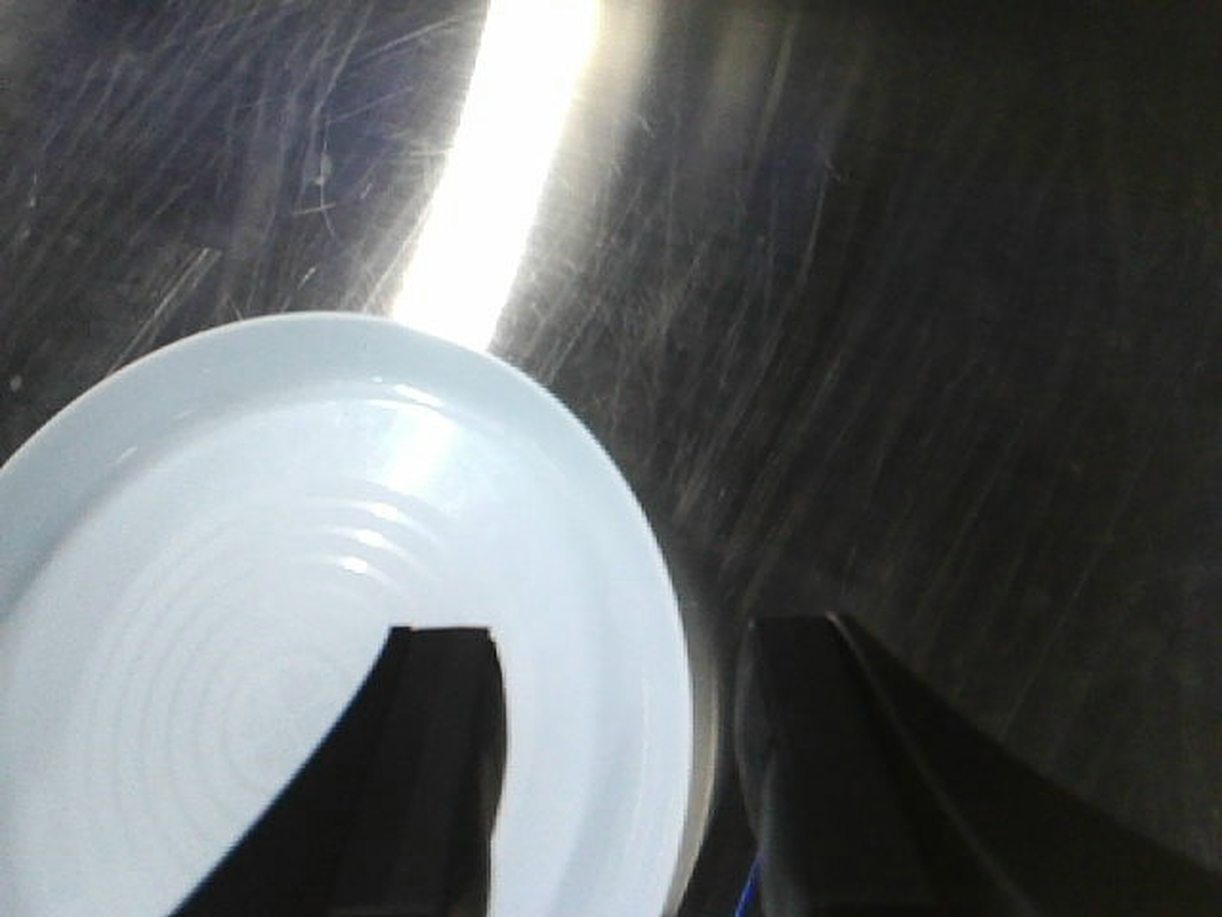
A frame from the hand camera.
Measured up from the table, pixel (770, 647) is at one hundred fourteen millimetres.
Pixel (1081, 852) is one hundred thirty-eight millimetres above the table.
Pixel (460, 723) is one hundred thirty-three millimetres above the table.
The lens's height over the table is two hundred twenty-one millimetres.
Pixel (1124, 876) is one hundred forty millimetres above the table.
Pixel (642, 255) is zero millimetres above the table.
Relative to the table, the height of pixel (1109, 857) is one hundred thirty-eight millimetres.
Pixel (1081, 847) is one hundred thirty-seven millimetres above the table.
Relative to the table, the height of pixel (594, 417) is zero millimetres.
